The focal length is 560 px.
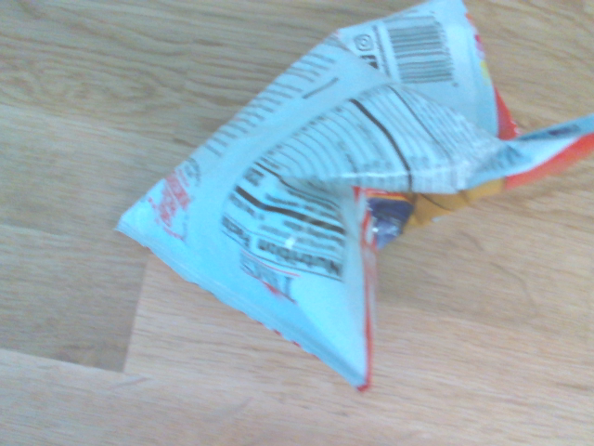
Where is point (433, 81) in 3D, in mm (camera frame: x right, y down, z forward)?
(57, -58, 238)

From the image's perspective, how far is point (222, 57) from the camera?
26.2cm

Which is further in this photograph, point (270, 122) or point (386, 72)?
point (386, 72)

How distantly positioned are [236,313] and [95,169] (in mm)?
88

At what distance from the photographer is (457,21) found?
245 millimetres

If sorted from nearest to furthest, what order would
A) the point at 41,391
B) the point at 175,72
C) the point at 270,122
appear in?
1. the point at 270,122
2. the point at 41,391
3. the point at 175,72

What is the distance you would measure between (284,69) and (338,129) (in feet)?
0.32

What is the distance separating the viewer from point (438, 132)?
0.599 ft

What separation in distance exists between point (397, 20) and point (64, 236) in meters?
0.17

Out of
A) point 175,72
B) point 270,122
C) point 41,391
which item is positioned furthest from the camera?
point 175,72

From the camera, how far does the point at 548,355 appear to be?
0.828 feet

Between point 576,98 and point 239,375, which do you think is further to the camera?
point 576,98

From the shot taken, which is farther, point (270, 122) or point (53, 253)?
point (53, 253)

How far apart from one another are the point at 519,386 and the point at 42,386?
0.20 m

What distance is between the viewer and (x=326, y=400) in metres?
0.24

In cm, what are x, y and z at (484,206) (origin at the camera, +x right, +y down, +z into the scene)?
(8.6, -0.5, 26.1)

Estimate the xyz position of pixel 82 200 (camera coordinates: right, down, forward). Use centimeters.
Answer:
(-9.4, -0.8, 24.5)

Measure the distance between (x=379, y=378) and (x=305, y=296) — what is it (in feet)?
0.33

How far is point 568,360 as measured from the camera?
0.25 m

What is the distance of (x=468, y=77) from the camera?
0.24m

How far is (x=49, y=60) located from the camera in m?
0.25

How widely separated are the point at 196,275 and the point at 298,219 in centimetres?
5.3

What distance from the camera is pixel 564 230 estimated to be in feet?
0.86
